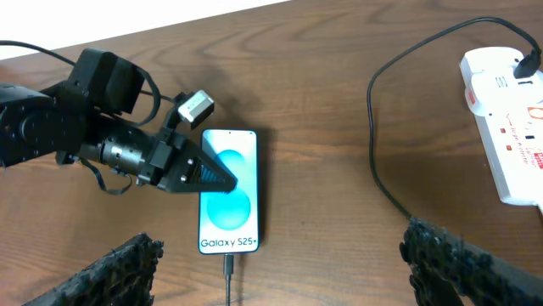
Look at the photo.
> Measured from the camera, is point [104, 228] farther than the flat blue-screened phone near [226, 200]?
Yes.
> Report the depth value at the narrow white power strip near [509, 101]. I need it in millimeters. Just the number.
297
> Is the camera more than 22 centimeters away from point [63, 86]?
Yes.
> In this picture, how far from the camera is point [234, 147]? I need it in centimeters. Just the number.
36.7
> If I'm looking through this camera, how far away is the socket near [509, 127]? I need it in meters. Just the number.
0.316
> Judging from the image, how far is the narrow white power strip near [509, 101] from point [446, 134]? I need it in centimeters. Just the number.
7.3
